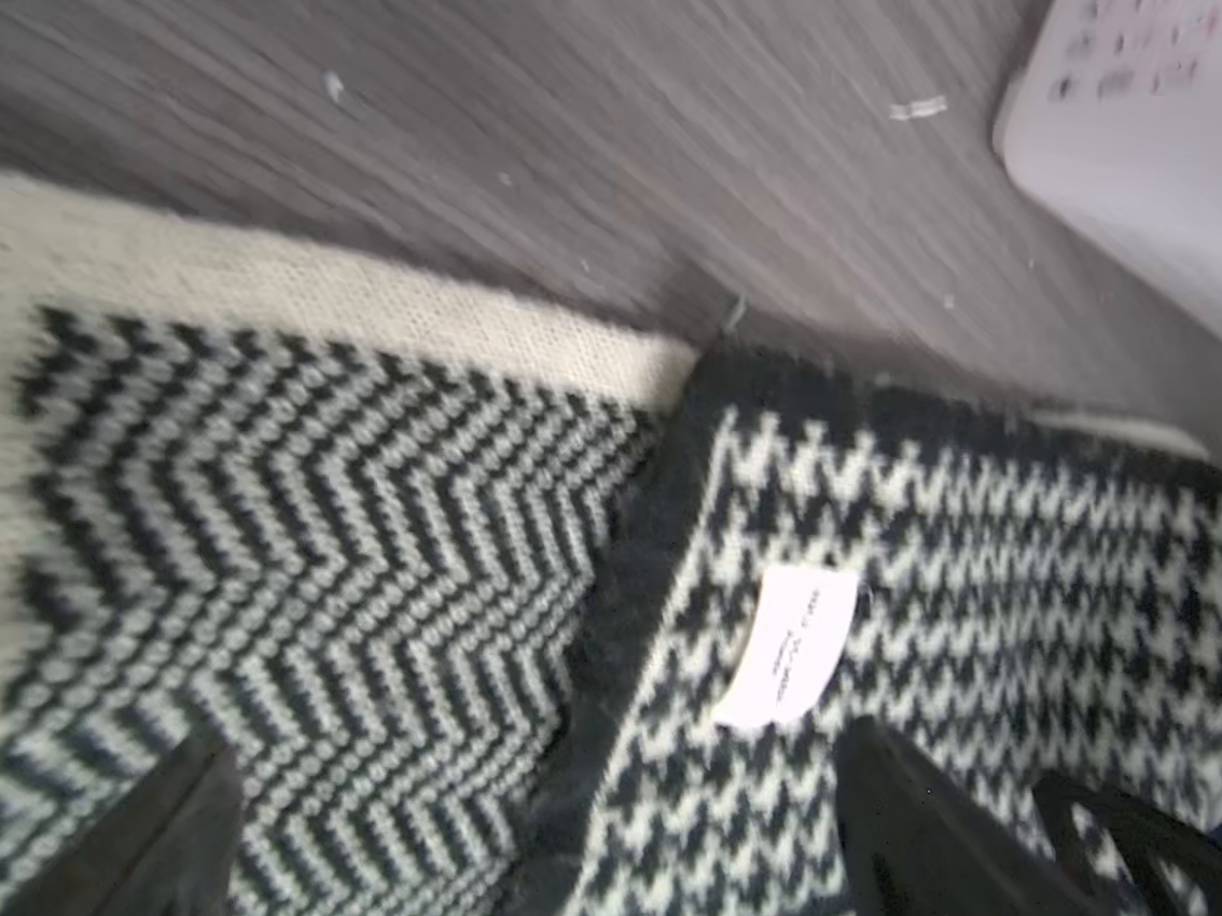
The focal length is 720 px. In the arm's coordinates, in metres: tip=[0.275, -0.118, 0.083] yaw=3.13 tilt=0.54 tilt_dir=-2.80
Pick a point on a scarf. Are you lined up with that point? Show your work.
Scarf: at (323, 545)
Going straight down, the gripper lands at: (365, 546)
Error right in the image ≈ -0.008 m
Error up in the image ≈ 0.002 m
Image right, in the arm's axes = (cos(yaw), sin(yaw)) = (cos(3.13), sin(3.13)) = (-1.000, 0.012)
Image up, in the arm's axes = (-sin(yaw), cos(yaw)) = (-0.012, -1.000)
Move = error right × image right + error up × image up = -0.008 × (-1.000, 0.012) + 0.002 × (-0.012, -1.000) = (0.008, -0.002) m
New position = tip + move = (0.275, -0.118) + (0.008, -0.002) = (0.283, -0.120) m
Length of the move = √(0.008² + (-0.002)²) = 0.008 m
Lined up (within 0.02 m)? 0.008 < 0.02, so yes
